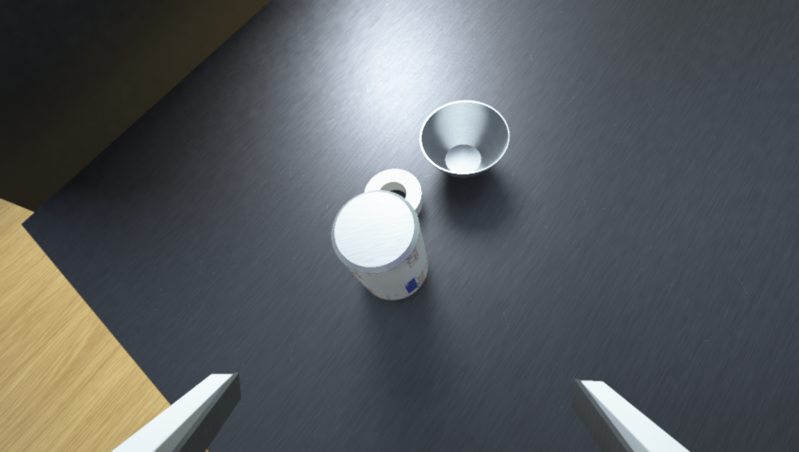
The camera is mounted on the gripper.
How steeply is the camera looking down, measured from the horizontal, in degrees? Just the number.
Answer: 66
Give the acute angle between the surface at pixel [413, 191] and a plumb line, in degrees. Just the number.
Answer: 90
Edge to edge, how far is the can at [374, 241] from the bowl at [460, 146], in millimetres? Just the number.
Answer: 67
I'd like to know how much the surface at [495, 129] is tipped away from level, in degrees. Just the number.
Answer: 63
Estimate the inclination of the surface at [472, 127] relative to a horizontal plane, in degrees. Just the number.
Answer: 57
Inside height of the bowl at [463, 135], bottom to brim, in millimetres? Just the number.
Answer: 45
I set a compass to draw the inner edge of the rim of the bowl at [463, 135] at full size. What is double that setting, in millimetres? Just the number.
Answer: 92
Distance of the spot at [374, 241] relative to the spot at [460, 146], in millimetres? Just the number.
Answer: 204
